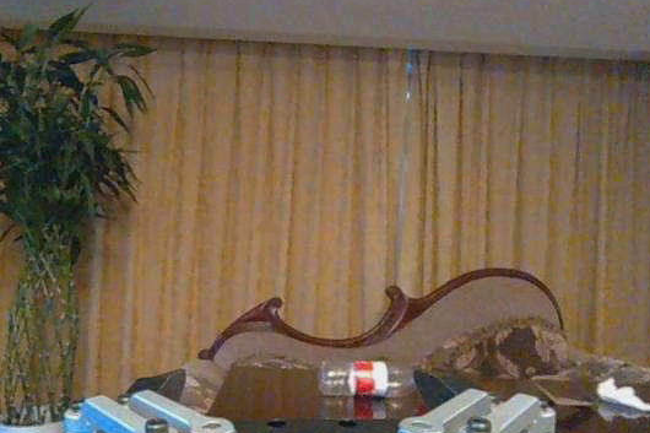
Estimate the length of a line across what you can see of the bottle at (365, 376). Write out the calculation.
True size ≈ 6.0 cm
Edge pixels: (365, 395), (366, 361)
Size in the image = sqrt((366 - 365)^2 + (395 - 361)^2) = 34 px
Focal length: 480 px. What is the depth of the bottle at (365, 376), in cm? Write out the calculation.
Depth = focal length * true size / size in the image = 480 * 6.0 / 34 = 84.7 cm
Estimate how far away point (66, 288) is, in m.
2.149
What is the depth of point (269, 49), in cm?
277.3
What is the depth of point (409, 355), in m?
2.158
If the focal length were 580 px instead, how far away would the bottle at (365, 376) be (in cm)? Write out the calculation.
Depth = focal length * true size / size in the image = 580 * 6.0 / 34 = 102.4 cm
